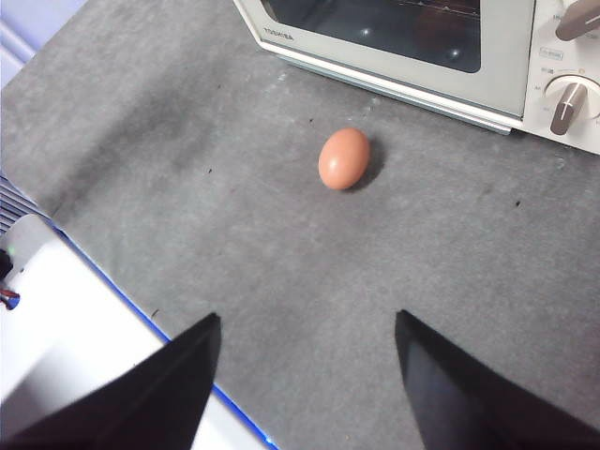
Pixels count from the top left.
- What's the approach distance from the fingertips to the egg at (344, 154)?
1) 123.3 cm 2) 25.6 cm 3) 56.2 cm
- 2)
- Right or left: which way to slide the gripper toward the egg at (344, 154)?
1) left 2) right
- 2)
